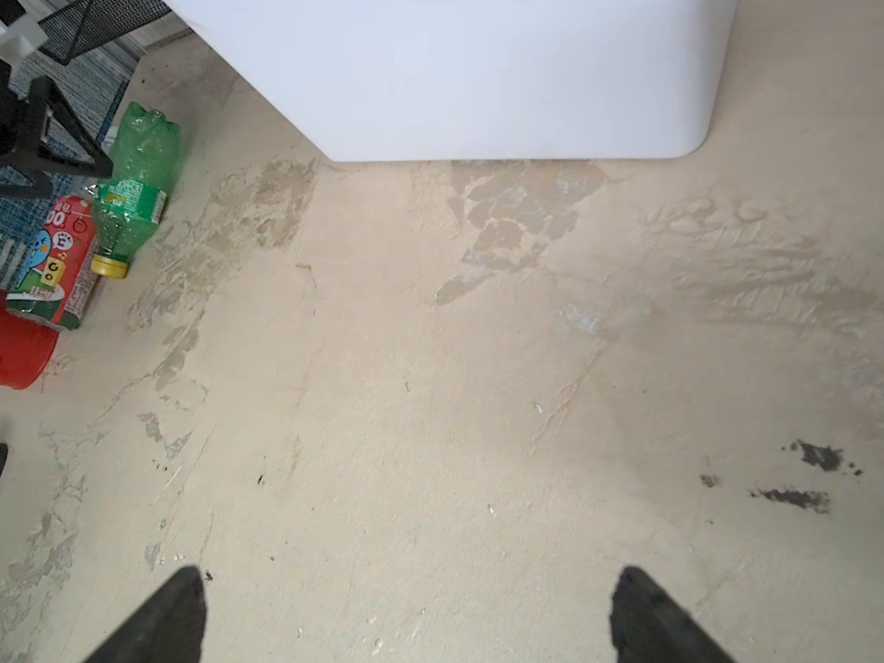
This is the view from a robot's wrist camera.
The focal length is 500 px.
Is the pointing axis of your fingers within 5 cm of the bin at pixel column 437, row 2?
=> no
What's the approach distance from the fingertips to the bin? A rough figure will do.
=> Close to 19 cm.
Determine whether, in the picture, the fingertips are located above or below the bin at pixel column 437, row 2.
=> The fingertips appear below the bin at pixel column 437, row 2 in the picture.
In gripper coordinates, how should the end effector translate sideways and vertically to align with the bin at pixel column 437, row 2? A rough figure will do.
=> Move the gripper 1 cm to the right and 11 cm up.
